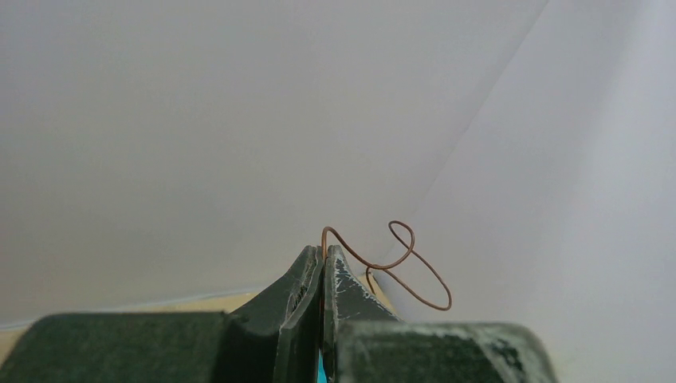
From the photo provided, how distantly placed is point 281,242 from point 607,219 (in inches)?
26.27

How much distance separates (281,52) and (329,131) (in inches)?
7.26

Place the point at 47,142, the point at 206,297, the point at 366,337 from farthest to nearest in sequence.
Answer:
1. the point at 206,297
2. the point at 47,142
3. the point at 366,337

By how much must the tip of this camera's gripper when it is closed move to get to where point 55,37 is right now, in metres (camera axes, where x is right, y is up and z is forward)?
(-0.322, 0.205, 0.241)

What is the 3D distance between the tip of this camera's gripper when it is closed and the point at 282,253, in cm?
71.1

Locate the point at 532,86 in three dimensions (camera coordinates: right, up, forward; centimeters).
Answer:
(42.2, 24.0, 75.6)

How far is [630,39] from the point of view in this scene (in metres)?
0.621

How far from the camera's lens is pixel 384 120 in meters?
0.714

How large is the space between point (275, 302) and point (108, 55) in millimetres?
480

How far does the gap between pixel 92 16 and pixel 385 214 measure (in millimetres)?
726

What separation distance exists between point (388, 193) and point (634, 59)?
548mm

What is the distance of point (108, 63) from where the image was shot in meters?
0.427

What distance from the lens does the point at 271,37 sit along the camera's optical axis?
0.501m

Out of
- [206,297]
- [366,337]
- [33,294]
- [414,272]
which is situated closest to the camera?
[366,337]

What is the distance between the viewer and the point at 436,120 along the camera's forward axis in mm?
794

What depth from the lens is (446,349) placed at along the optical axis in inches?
1.23

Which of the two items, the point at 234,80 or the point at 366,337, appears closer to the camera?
the point at 366,337

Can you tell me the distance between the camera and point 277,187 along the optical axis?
690 millimetres

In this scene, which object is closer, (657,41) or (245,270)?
(657,41)

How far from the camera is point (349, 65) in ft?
1.946

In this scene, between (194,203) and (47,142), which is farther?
(194,203)

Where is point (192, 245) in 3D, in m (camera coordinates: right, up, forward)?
(-0.302, -0.101, 0.683)

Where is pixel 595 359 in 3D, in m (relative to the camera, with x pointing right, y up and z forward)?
(0.479, -0.312, 0.643)

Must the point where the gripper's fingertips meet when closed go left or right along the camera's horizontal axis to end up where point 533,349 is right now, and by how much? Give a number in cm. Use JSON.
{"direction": "right", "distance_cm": 2.5}

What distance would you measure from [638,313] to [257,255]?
2.452ft

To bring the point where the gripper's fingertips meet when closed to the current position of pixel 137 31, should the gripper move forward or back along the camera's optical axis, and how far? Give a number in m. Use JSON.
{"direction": "forward", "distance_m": 0.272}

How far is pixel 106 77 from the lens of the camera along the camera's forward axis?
43.6cm
